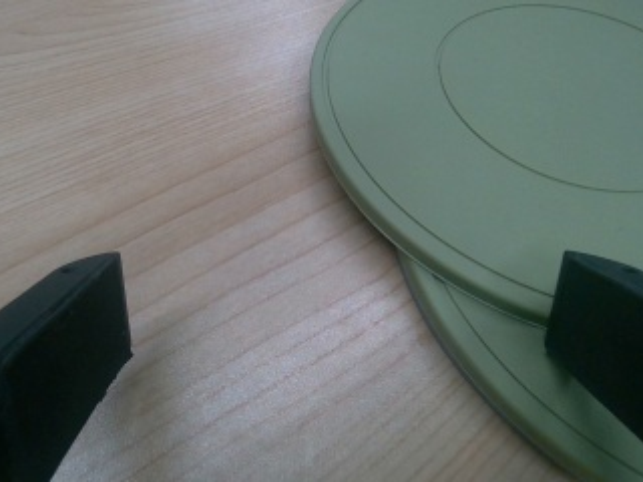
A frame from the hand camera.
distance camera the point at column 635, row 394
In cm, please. roughly 7.2cm
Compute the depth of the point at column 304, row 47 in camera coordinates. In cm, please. roughly 16.6cm
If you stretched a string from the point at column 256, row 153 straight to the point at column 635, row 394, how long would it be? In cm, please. roughly 11.0cm
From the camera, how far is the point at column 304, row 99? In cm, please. roughly 15.2cm
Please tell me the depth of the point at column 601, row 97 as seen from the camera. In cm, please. roughly 14.0cm
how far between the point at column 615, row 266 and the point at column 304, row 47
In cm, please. roughly 13.0cm
